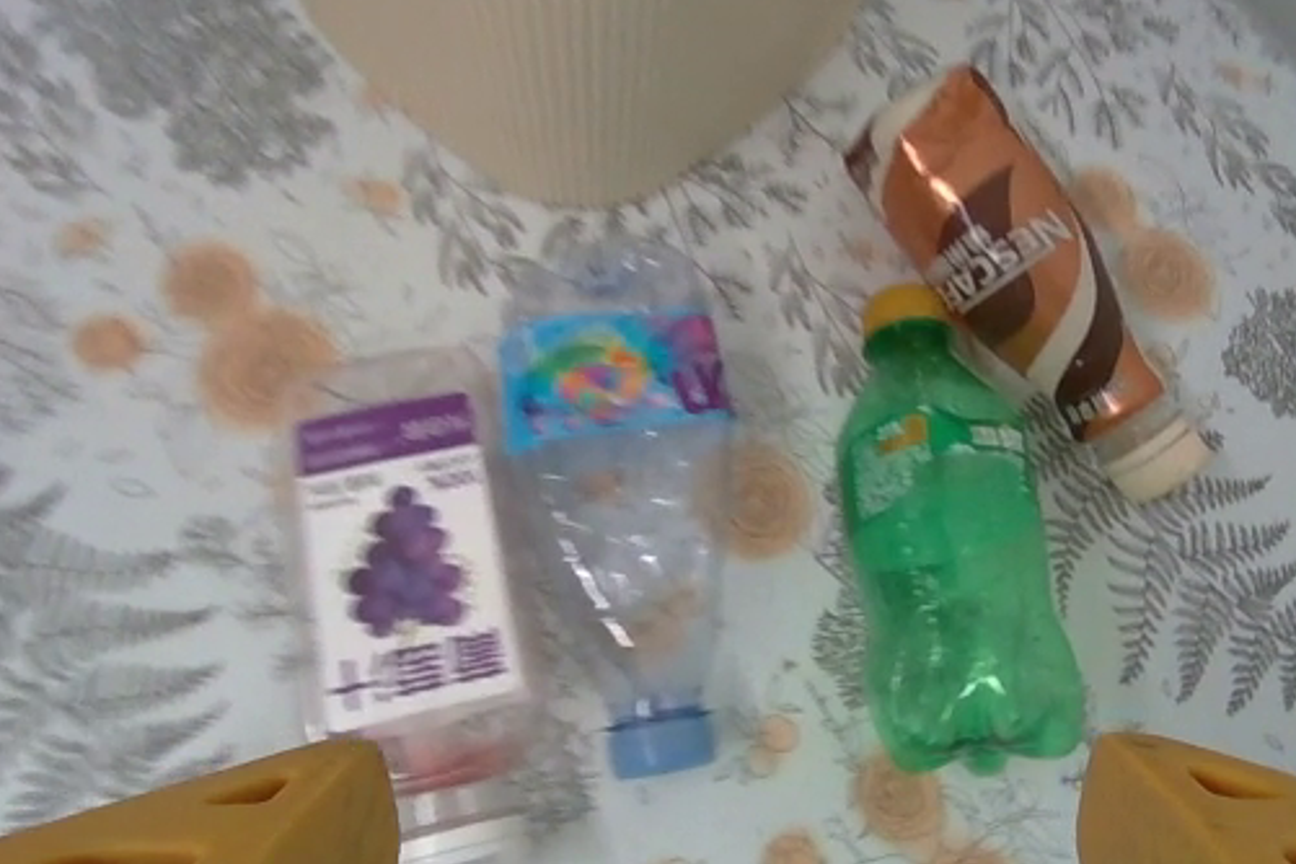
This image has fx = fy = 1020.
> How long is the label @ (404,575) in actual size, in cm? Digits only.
9.0
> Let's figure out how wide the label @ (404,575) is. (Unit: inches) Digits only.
2.1
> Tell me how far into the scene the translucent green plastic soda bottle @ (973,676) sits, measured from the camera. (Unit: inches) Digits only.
11.0
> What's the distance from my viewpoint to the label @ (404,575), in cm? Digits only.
29.0
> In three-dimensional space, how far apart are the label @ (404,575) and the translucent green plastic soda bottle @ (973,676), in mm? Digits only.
162
